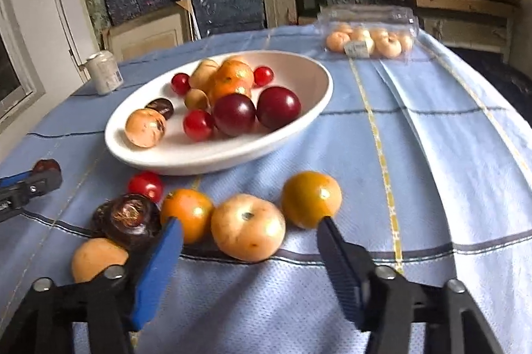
Operator: In the real world, how wide is the red tomato at column 199, row 123? Reply in plain English.
Robot: Maybe 0.030 meters.
Operator: Can you tell me whether the white bowl or the red tomato at column 199, row 123 is closer to the camera? Reply in plain English.
Robot: That's the white bowl.
